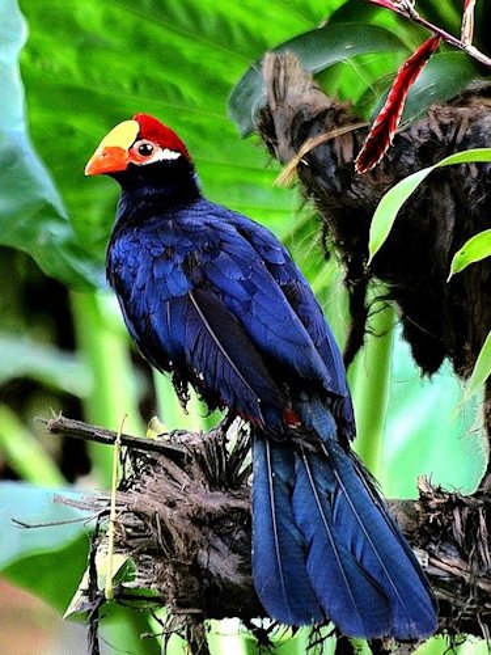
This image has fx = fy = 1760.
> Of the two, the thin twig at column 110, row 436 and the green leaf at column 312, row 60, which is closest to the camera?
The thin twig
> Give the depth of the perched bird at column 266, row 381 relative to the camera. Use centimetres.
131 centimetres
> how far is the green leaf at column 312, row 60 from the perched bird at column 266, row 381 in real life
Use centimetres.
30 centimetres
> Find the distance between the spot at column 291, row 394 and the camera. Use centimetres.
133 centimetres
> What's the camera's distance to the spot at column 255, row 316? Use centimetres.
136 centimetres
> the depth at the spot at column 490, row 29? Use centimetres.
143 centimetres
